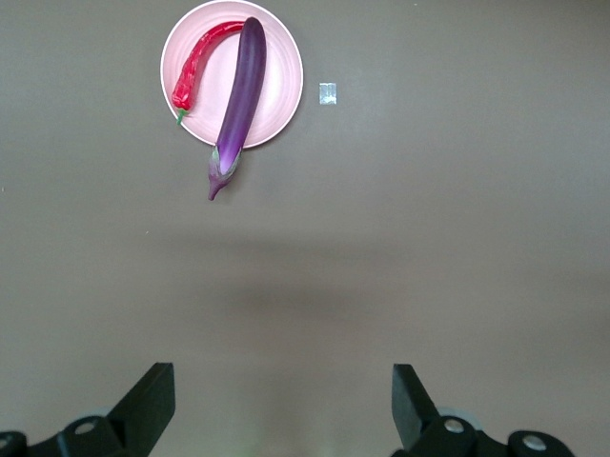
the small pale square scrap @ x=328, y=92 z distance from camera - 0.543 m.
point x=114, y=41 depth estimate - 0.524 m.
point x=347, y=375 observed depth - 0.630 m.
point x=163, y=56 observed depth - 0.507 m.
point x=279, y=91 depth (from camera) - 0.535 m.
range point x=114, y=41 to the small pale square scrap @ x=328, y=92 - 0.314 m.
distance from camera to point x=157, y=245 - 0.580 m.
